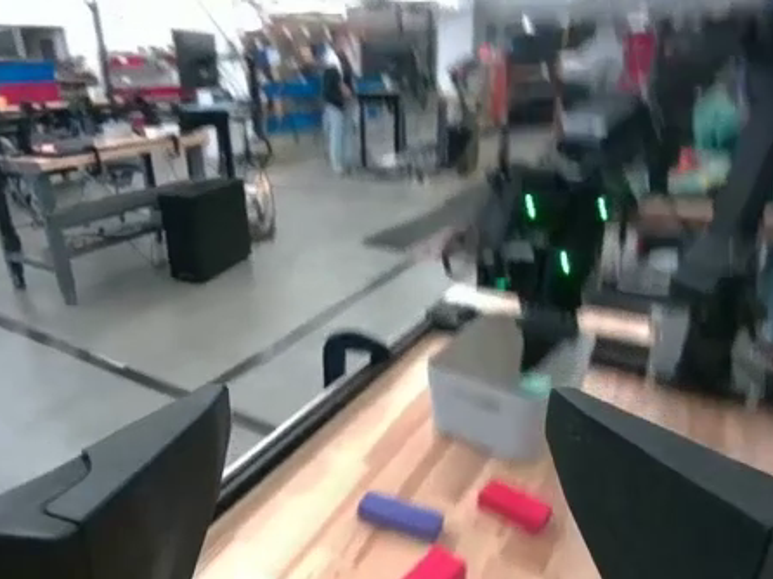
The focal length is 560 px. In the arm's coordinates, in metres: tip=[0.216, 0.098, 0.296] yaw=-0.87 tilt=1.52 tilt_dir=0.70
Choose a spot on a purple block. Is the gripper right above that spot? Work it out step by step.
Purple block: at (392, 513)
Where the gripper would land: below the image
Error right in the image ≈ 0.011 m
Error up in the image ≈ 0.302 m
Image right, in the arm's axes = (cos(yaw), sin(yaw)) = (cos(-0.87), sin(-0.87)) = (0.645, -0.764)
Image up, in the arm's axes = (-sin(yaw), cos(yaw)) = (0.764, 0.645)
Move = error right × image right + error up × image up = 0.011 × (0.645, -0.764) + 0.302 × (0.764, 0.645) = (0.238, 0.186) m
Target = tip + move = (0.216, 0.098) + (0.238, 0.186) = (0.454, 0.284) m
Distance to move = √(0.238² + 0.186²) = 0.302 m
Lined up (within 0.02 m)? 0.302 ≥ 0.02, so no
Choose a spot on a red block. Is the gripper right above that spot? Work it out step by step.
Red block: at (505, 501)
Where the gripper would land: below the image
Error right in the image ≈ 0.115 m
Error up in the image ≈ 0.313 m
Image right, in the arm's axes = (cos(yaw), sin(yaw)) = (cos(-0.87), sin(-0.87)) = (0.645, -0.764)
Image up, in the arm's axes = (-sin(yaw), cos(yaw)) = (0.764, 0.645)
Move = error right × image right + error up × image up = 0.115 × (0.645, -0.764) + 0.313 × (0.764, 0.645) = (0.313, 0.114) m
Target = tip + move = (0.216, 0.098) + (0.313, 0.114) = (0.529, 0.212) m
Distance to move = √(0.313² + 0.114²) = 0.333 m
Lined up (within 0.02 m)? 0.333 ≥ 0.02, so no
